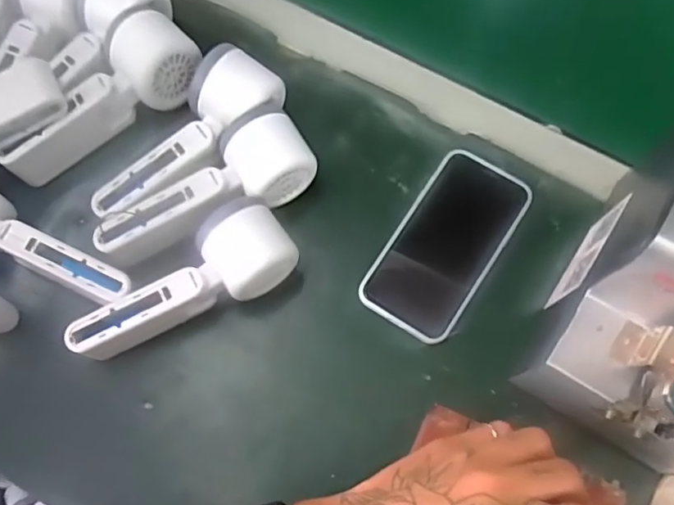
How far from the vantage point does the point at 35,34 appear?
45.0 cm

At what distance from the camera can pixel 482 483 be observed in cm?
28.1

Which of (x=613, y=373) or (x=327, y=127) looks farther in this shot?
(x=327, y=127)

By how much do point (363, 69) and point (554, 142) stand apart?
163 mm

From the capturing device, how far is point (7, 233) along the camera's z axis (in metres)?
0.38

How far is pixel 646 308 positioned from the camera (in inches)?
13.29

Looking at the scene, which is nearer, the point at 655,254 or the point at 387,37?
the point at 655,254

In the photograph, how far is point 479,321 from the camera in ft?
1.36

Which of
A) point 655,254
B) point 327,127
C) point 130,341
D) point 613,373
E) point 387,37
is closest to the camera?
point 655,254

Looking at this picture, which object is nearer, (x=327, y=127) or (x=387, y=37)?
(x=327, y=127)

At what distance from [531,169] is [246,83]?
225mm

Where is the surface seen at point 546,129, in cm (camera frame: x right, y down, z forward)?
(16.4, -9.3, 47.4)

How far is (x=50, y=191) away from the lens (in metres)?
0.46

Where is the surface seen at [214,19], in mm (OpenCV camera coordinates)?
(-102, -187, 493)

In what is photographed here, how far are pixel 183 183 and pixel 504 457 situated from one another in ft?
0.92

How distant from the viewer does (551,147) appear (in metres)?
0.47

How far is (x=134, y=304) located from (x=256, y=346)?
0.09 metres

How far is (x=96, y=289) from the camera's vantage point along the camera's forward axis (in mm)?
383

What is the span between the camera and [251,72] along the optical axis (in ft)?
1.39

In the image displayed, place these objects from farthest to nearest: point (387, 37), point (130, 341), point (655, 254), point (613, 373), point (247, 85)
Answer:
point (387, 37) → point (247, 85) → point (130, 341) → point (613, 373) → point (655, 254)

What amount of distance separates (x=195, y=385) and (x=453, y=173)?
254 mm

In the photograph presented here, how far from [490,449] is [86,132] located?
0.36 metres

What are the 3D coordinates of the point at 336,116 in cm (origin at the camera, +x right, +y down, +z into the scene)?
(-0.2, -10.6, 47.8)
